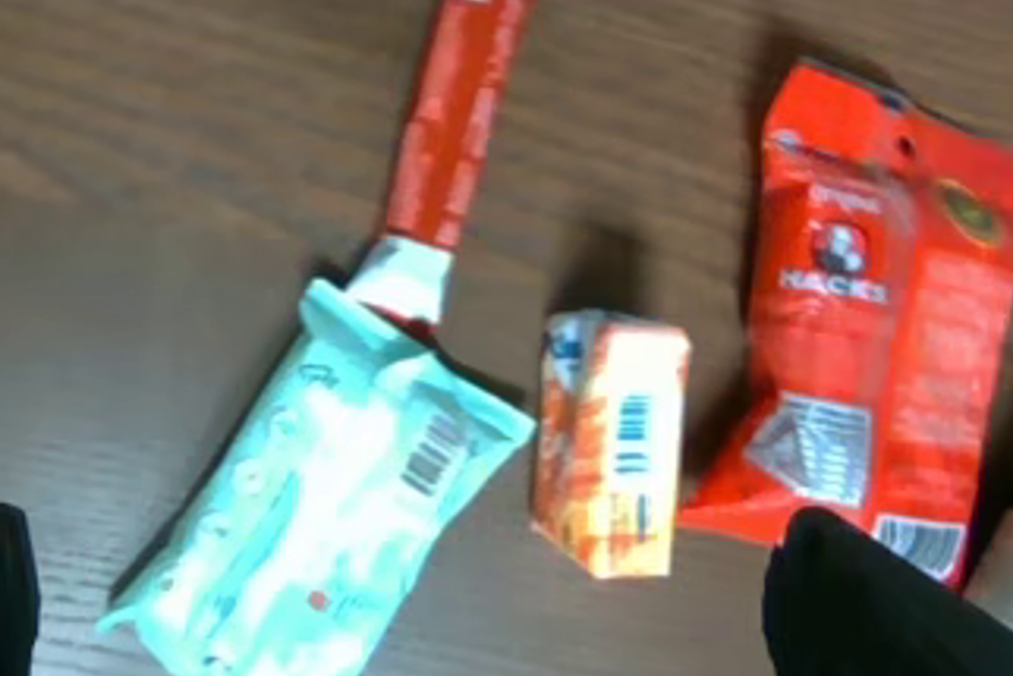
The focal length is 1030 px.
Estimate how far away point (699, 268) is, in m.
0.357
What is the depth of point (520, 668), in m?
0.345
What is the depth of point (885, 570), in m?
0.078
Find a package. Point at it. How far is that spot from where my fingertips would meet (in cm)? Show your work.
Where the fingertips would meet: pixel (383, 563), depth: about 9.5 cm
Package: pixel (895, 199), depth: about 32.8 cm
Forward = object depth - fingertip depth = 32.8 - 9.5 = 23.3 cm
Right of the fingertips: about 16.2 cm
Down from the fingertips: about -3.5 cm
Total distance = sqrt(forward^2 + right^2 + down^2) = sqrt(23.3^2 + 16.2^2 + (-3.5)^2) = 28.6 cm
